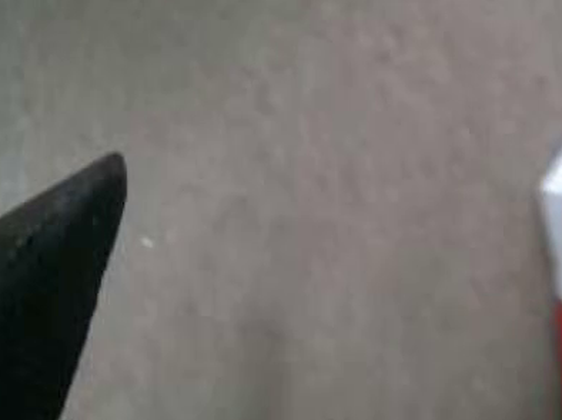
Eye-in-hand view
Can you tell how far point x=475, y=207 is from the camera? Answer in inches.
7.8 in
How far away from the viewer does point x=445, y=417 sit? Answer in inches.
7.6 in
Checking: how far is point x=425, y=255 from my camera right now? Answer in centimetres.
19.9 cm
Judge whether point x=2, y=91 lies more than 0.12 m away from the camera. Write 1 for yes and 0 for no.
1
